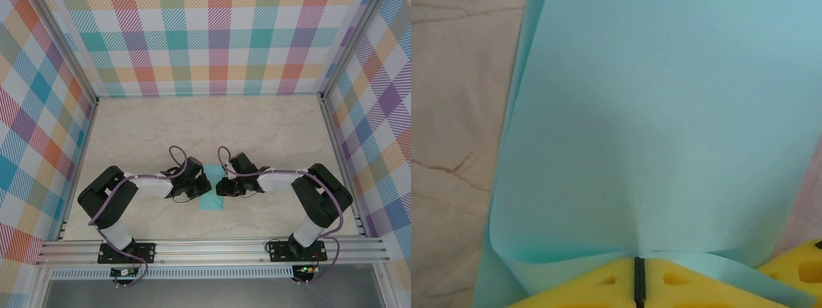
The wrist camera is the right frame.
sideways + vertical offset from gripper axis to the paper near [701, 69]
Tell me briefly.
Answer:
I'd say 0.014 m to the right and 0.046 m up.
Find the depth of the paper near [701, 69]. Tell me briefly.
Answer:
Approximately 0.089 m.
